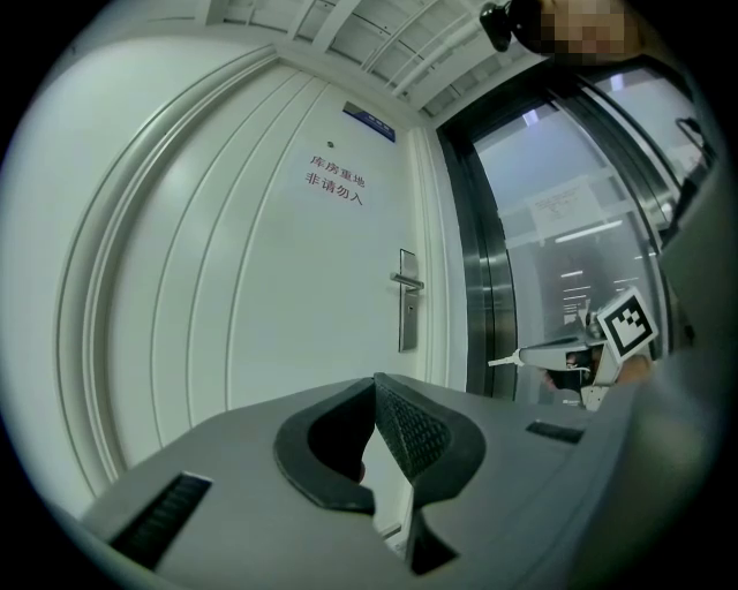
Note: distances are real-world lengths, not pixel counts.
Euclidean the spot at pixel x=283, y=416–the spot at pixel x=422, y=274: 59.3 cm.
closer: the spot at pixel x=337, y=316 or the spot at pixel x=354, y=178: The spot at pixel x=337, y=316.
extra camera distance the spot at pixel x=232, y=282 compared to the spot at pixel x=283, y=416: 22.4 cm.
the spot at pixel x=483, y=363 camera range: 62.5 cm.
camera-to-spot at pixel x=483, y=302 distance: 69.5 cm.
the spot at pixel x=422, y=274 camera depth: 60.0 cm.
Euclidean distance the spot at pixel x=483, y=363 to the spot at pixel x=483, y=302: 26.5 cm.
